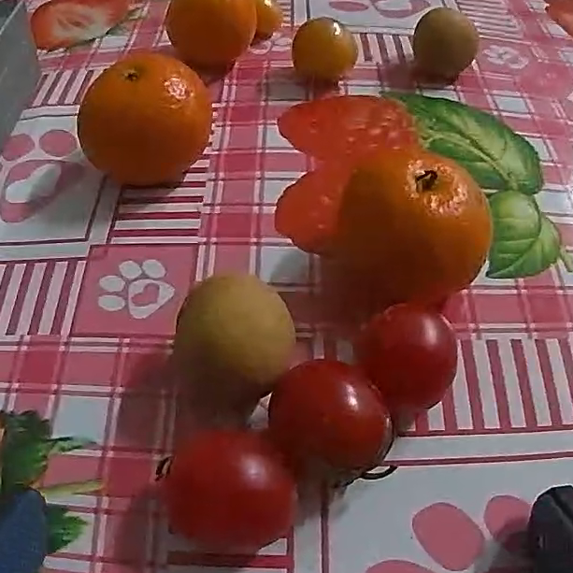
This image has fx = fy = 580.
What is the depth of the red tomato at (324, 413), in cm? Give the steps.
Actual span ≈ 2.3 cm
Endpoints: (269, 407), (389, 421)
Span in pixels = √((389 - 269)² + (421 - 407)²) = 121 px
Distance = focal length × actual span / span in pixels = 580 × 2.3 / 121 = 11.0 cm
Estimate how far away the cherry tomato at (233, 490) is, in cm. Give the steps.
Actual span ≈ 2.5 cm
Endpoints: (160, 490), (295, 490)
Span in pixels = 295 - 160 = 135 px
Distance = focal length × actual span / span in pixels = 580 × 2.5 / 135 = 10.7 cm
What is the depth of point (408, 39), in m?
0.210
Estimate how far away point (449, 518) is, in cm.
11.1
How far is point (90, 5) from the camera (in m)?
0.235
